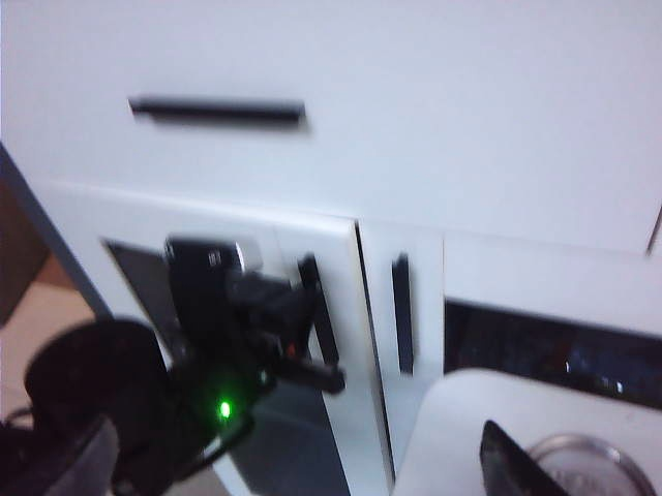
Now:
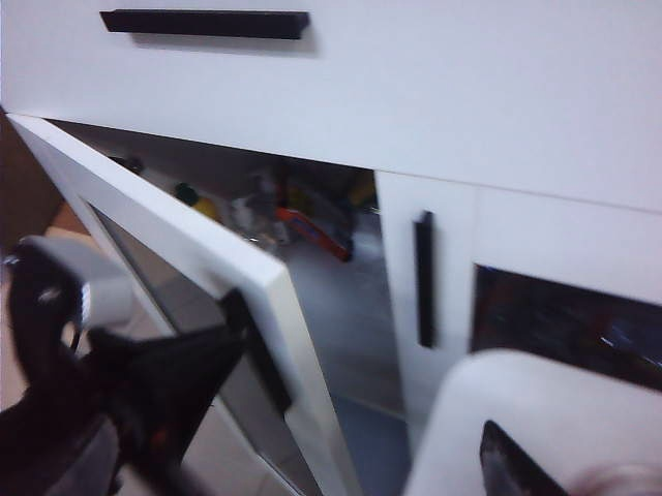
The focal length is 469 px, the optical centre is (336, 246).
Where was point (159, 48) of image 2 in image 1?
[177, 128]
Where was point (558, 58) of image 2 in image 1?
[492, 137]
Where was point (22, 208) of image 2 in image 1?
[6, 266]
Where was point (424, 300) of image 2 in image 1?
[404, 331]
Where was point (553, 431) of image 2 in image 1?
[516, 435]
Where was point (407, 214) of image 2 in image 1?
[387, 256]
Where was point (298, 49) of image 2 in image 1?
[295, 131]
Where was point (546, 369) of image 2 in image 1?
[509, 384]
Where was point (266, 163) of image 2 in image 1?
hidden
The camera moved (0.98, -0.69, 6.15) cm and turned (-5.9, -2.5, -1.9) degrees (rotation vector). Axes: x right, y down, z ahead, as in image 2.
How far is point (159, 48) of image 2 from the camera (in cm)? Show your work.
In image 1: (177, 128)
Lens distortion: small
Corrected for the turn = (177, 128) rotated by (5.9, 2.5, 1.9) degrees = (200, 72)
Shift in x = 200 - 159 = 41 px
Pixels from centre = 200 - 336 = -136 px
Depth = (focal length × move right - pixels from centre × move ahead) / shift = (469 × 0.98 - (-136) × 6.15) / 41 = (459.62 - (-836.4)) / 41 = 1296.02 / 41 = 31.6 cm
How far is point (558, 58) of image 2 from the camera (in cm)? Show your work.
In image 1: (492, 137)
Lens distortion: small
Corrected for the turn = (492, 137) rotated by (5.9, 2.5, 1.9) degrees = (525, 88)
Shift in x = 525 - 558 = -33 px
Pixels from centre = 525 - 336 = 189 px
Depth = (focal length × move right - pixels from centre × move ahead) / shift = (469 × 0.98 - 189 × 6.15) / (-33) = (459.62 - 1162.35) / (-33) = -702.73 / (-33) = 21.3 cm
